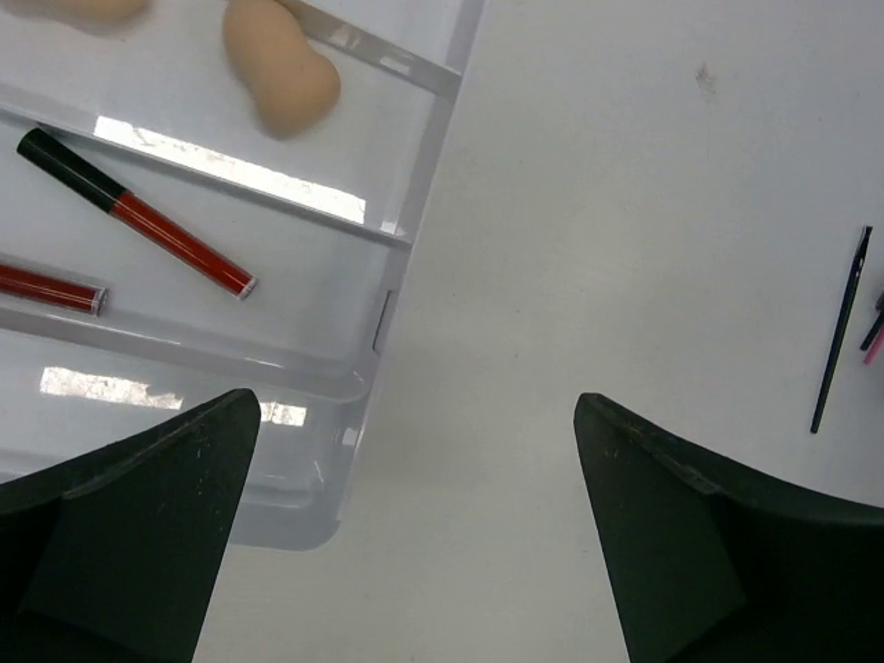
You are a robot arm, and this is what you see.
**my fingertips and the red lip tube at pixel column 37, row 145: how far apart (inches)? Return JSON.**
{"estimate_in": 7.4}

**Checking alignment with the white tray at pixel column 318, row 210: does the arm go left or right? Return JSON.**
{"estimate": "left"}

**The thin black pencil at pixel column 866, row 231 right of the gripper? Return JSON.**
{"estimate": true}

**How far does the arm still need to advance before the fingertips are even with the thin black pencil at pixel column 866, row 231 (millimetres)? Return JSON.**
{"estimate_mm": 238}

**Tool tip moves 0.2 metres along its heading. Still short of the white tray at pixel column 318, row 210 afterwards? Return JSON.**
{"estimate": false}

